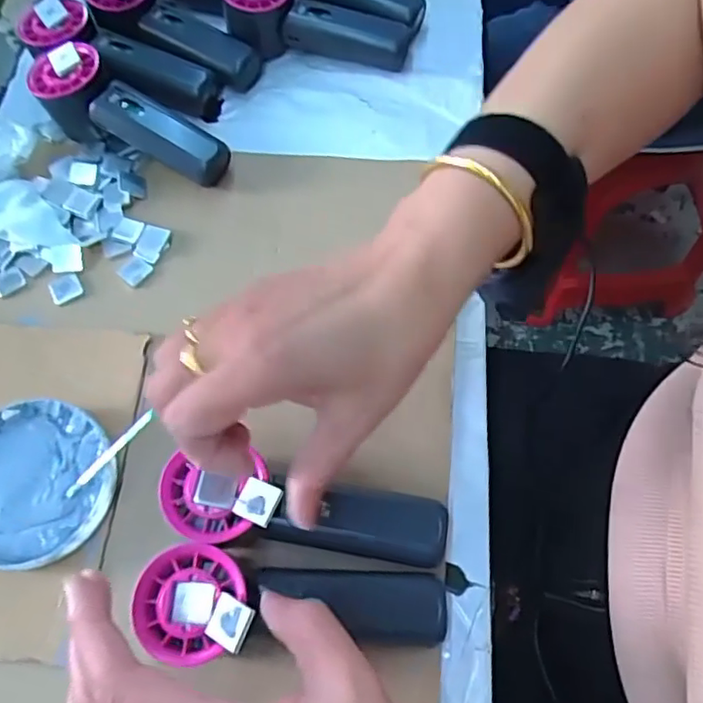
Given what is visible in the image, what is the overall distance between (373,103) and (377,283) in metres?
0.30

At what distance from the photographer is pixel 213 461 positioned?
266 mm

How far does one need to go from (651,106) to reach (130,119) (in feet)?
1.16

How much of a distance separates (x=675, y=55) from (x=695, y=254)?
80.6cm

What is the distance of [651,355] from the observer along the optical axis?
116.7 cm

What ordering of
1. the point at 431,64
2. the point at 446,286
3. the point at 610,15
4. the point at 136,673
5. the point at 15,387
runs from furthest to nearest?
the point at 431,64, the point at 15,387, the point at 610,15, the point at 446,286, the point at 136,673

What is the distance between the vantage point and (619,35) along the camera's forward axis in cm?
30.0

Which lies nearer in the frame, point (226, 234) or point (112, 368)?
point (112, 368)

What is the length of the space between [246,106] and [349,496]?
34.3 centimetres

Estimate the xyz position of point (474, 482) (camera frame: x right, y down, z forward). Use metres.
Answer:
(0.077, 0.082, 0.378)

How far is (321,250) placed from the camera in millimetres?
452

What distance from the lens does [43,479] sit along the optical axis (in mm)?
376

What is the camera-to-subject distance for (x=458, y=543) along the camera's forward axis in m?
0.36

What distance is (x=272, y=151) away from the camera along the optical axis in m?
0.49

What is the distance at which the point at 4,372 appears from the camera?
40.8cm

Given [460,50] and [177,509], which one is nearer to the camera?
[177,509]

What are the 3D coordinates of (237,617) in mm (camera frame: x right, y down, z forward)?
(-55, 128, 291)

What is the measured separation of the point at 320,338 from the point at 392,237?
0.06 meters

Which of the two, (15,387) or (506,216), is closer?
(506,216)

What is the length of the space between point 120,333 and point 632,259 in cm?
119.5

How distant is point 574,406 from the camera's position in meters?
0.55

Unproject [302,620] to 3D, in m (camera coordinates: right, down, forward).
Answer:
(-0.021, 0.115, 0.258)

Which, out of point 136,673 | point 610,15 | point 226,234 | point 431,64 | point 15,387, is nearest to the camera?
point 136,673
